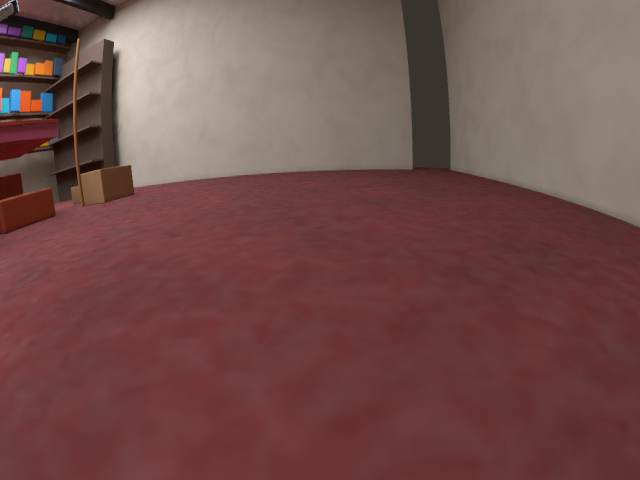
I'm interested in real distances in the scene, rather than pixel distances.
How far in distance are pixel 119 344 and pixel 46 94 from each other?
558.4 centimetres

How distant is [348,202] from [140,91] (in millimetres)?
4054

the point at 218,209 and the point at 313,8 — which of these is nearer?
the point at 218,209

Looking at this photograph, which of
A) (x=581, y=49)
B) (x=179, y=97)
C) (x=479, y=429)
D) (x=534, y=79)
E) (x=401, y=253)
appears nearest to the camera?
(x=479, y=429)

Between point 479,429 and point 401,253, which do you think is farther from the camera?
point 401,253

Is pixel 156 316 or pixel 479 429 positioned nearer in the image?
pixel 479 429

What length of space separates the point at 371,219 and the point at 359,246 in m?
0.25

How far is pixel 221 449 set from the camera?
16.1 cm

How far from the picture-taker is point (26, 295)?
0.36 meters

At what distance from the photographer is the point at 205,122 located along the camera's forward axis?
3.29m

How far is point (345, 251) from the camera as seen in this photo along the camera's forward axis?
566 millimetres

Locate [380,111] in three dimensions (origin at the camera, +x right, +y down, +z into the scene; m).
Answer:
(0.694, -1.474, 3.003)

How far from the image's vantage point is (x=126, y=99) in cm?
330.3

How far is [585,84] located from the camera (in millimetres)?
802

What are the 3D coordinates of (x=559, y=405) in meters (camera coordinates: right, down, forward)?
(0.206, 0.142, 0.154)

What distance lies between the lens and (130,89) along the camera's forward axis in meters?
3.25

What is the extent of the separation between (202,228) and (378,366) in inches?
28.27

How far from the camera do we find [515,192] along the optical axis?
4.458 ft

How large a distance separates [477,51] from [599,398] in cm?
285.3

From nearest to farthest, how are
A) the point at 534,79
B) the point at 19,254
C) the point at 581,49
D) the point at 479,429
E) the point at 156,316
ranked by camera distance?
the point at 479,429
the point at 156,316
the point at 19,254
the point at 581,49
the point at 534,79

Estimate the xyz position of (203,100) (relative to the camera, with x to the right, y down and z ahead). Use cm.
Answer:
(-151.8, -181.7, 320.5)

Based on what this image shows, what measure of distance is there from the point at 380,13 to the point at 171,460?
12.706 ft

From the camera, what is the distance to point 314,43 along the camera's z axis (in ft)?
9.31
